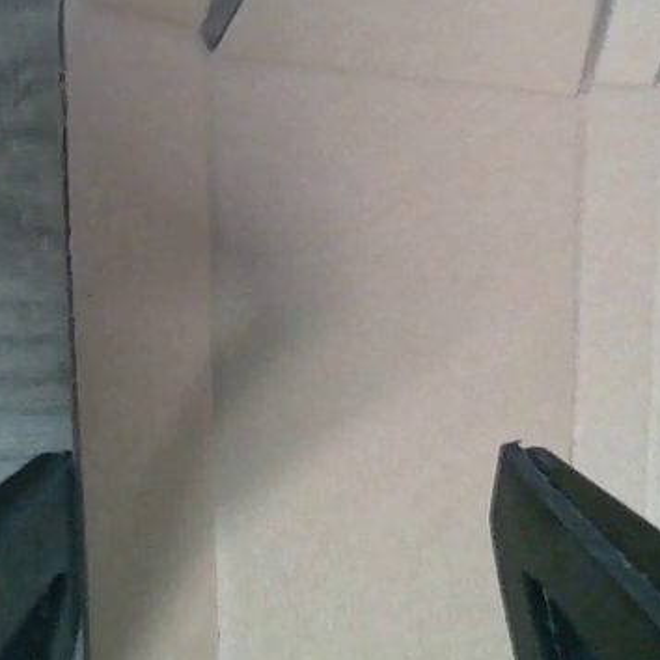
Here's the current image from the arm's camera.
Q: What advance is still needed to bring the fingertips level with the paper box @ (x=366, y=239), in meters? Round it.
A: It's 0.11 meters.
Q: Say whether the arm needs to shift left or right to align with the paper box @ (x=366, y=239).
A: Pretty sure it's right.
